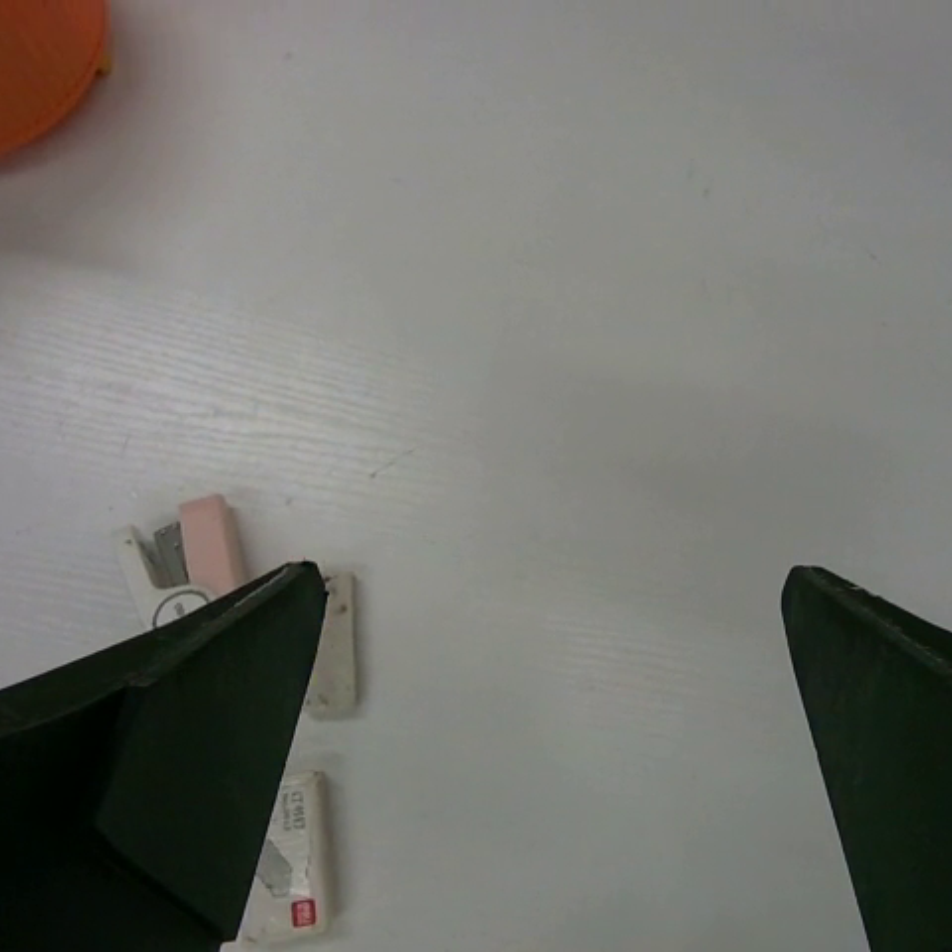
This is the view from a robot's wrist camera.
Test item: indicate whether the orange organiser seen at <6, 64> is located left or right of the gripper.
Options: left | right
left
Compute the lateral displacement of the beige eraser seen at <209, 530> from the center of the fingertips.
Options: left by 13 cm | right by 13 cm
left by 13 cm
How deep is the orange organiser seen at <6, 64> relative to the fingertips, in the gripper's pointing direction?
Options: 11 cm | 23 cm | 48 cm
23 cm
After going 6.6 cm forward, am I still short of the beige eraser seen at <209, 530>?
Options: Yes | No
Yes
